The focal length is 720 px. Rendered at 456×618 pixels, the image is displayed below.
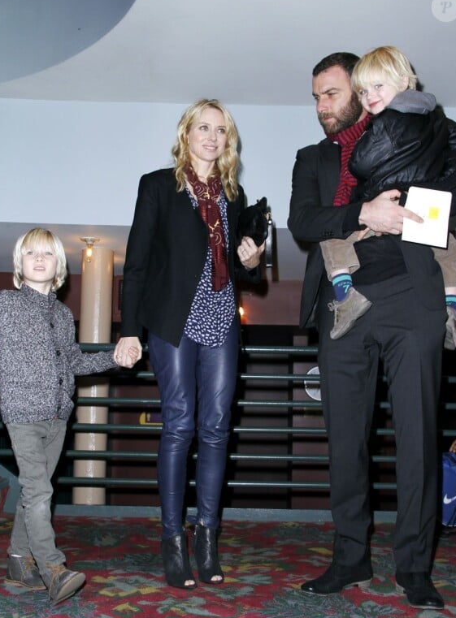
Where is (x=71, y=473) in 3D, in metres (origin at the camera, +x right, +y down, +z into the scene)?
(-2.03, 2.14, 9.39)

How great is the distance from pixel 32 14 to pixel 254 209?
2.25 m

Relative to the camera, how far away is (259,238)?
237 cm

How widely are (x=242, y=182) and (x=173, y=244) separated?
1804mm

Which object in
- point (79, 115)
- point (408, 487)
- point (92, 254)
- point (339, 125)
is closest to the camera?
point (408, 487)

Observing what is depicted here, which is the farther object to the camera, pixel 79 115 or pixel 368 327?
pixel 79 115

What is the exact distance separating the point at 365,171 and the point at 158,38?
187 cm

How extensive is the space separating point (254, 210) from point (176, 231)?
261 millimetres

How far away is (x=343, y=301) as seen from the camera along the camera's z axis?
2.01 metres

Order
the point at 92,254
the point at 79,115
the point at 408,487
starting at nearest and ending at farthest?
the point at 408,487 → the point at 79,115 → the point at 92,254

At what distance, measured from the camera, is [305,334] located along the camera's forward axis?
8.08 m

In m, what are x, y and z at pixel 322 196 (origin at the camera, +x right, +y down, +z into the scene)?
(0.30, -0.35, 2.26)

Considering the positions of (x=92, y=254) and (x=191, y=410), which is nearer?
(x=191, y=410)

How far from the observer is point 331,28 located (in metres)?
3.38

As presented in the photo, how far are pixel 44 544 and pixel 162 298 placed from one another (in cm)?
80

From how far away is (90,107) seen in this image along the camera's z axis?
401cm

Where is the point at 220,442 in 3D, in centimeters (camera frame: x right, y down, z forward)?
(-2, 42, 226)

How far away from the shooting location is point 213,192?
2417 millimetres

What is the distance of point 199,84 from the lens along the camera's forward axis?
12.6 ft

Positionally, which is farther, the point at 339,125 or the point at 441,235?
the point at 339,125

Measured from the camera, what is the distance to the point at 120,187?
404 cm

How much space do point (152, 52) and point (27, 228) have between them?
4.30 feet

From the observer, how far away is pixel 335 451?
81.4 inches
